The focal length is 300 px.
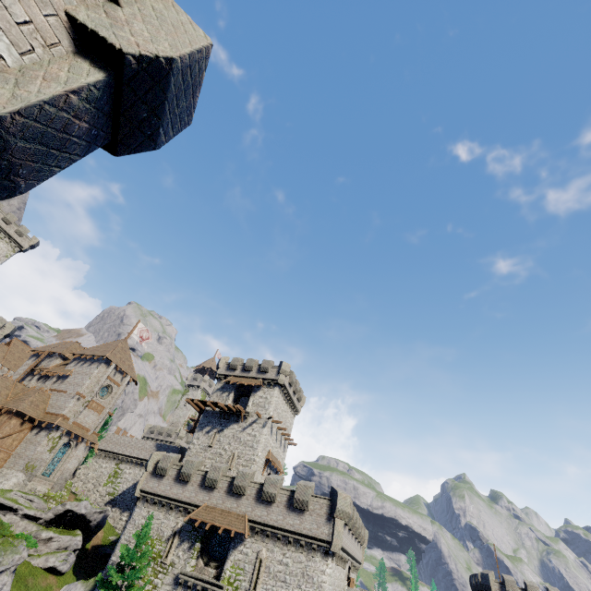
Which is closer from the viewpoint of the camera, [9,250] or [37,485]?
[37,485]

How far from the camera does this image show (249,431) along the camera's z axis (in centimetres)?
3728

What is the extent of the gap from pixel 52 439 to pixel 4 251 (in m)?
36.6

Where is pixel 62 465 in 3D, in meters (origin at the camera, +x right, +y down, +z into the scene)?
(-27.64, 20.20, 35.03)

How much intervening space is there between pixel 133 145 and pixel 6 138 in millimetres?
1854

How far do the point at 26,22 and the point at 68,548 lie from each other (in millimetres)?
44760

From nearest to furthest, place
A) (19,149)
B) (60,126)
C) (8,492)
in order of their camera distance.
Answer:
(19,149) < (60,126) < (8,492)

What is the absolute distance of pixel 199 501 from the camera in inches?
1089

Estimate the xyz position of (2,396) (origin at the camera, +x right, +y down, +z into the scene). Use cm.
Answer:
(-3432, 1184, 3459)

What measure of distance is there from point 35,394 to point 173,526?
78.5ft

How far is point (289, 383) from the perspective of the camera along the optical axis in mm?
43125

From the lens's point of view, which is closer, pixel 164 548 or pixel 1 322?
pixel 164 548

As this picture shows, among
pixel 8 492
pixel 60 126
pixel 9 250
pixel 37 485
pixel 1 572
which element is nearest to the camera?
pixel 60 126

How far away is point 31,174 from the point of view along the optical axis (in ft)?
9.57

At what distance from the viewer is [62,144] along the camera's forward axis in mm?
3088

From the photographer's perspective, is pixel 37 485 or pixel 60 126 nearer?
pixel 60 126

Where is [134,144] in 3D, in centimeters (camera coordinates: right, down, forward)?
(-226, -211, 414)

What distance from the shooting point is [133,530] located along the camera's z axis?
27.7 m

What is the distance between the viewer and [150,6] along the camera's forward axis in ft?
12.8

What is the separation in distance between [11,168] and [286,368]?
40.9 metres

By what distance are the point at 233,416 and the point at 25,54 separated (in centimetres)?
4137

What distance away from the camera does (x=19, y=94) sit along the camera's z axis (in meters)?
2.48

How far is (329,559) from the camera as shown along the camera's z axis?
23.1m
